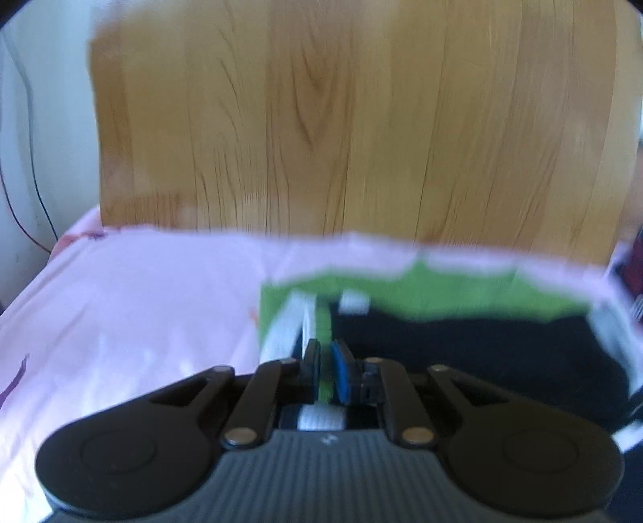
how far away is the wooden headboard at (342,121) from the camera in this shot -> 28.2 cm
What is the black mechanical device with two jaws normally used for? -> It is used for grasping and holding objects.
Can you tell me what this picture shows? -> A black gripper is in front of a pale pink cloth with green, dark and white fabric lying on it, and a wooden panel stands behind.
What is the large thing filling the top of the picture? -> A wooden panel, perhaps a headboard
